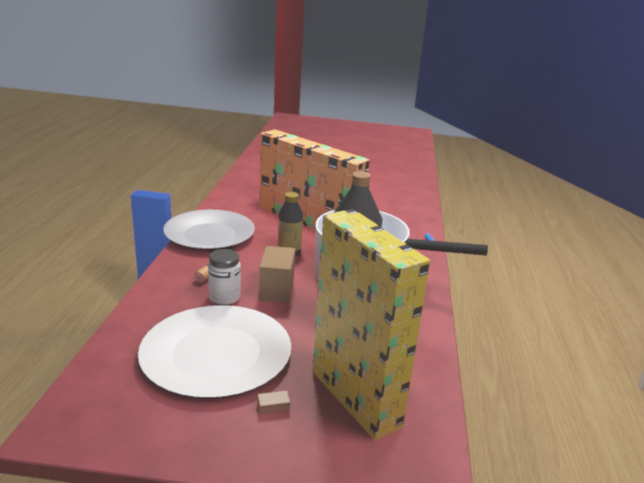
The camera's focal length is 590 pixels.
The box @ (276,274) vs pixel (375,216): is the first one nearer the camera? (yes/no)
no
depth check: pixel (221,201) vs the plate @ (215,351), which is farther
Pixel (221,201), by depth.
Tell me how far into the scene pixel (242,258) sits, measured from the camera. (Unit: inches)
Approximately 53.2 inches.
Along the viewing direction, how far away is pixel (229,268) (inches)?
Roughly 44.9 inches from the viewpoint.
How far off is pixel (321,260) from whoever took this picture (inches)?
35.8 inches or so.
